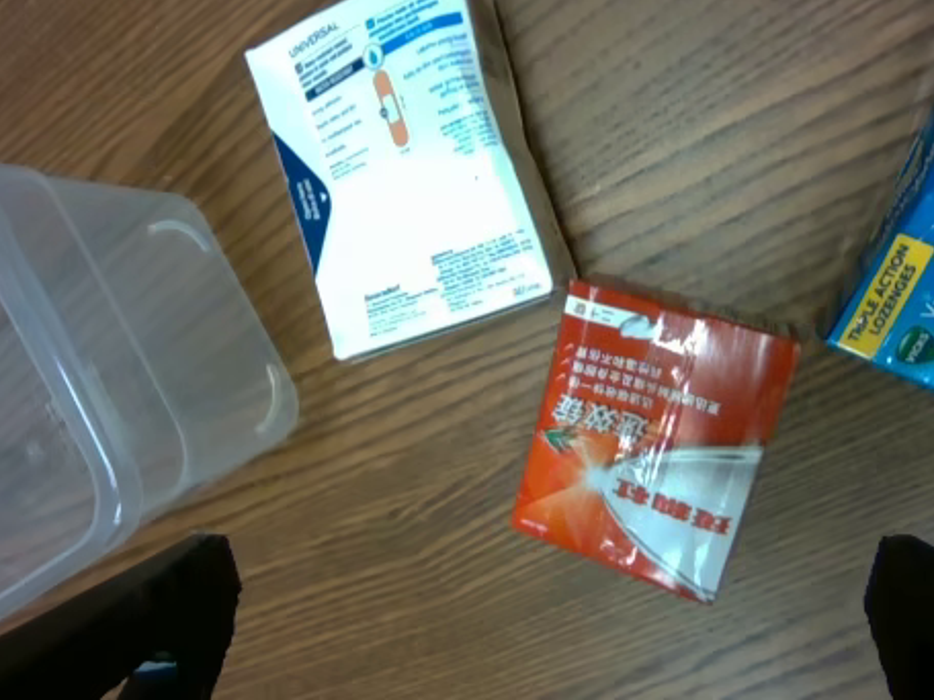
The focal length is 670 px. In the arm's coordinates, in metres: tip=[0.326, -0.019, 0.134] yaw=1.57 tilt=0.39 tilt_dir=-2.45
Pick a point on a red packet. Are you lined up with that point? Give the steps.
Red packet: pixel (668, 379)
Where the gripper would land: (638, 394)
Gap right in the picture ≈ 0.009 m
Gap up in the picture ≈ 0.006 m
Picture right, in the arm's axes = (cos(yaw), sin(yaw)) = (cos(1.57), sin(1.57)) = (0.001, 1.000)
Picture up, in the arm's axes = (-sin(yaw), cos(yaw)) = (-1.000, 0.001)
Move = gap right * picture right + gap up * picture up = 0.009 * (0.001, 1.000) + 0.006 * (-1.000, 0.001) = (-0.006, 0.009) m
New position = tip + move = (0.326, -0.019) + (-0.006, 0.009) = (0.320, -0.010) m
Length of the move = sqrt((-0.006)^2 + 0.009^2) = 0.011 m
Lined up (within 0.02 m)? 0.011 < 0.02, so yes
